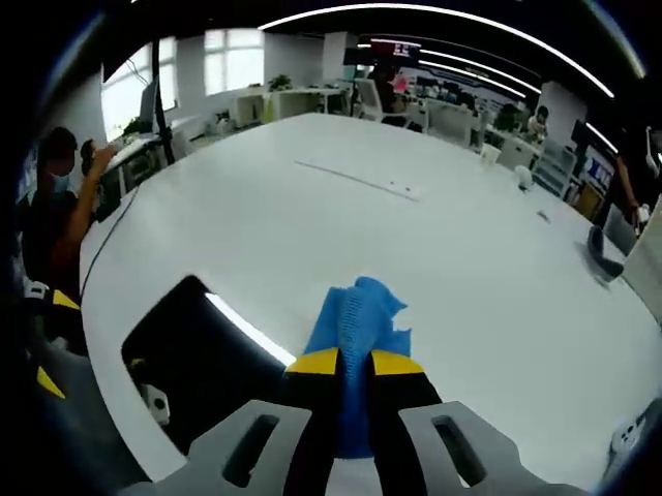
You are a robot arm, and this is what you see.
Input: Camera-to-spot at (244, 103) range? Tell me briefly.
Output: Roughly 131.3 inches.
Input: Which object, the spot at (420, 385) or the spot at (329, 195), has more distance to the camera? Answer in a sentence.
Output: The spot at (329, 195) is deeper.
Input: For the spot at (243, 283) and the spot at (320, 70), which is farther from the camera? Tell me briefly.
Output: The spot at (320, 70), by depth.
Input: Range to the spot at (487, 398)? Tell me briefly.
Output: Close to 5.8 inches.
Input: Is the gap between the camera and the spot at (309, 138) smaller than 20 inches?
Output: No.
Input: I'm wondering how far the spot at (320, 70) is from the spot at (420, 385). Answer in a sentence.
Output: That's roughly 264.1 inches.
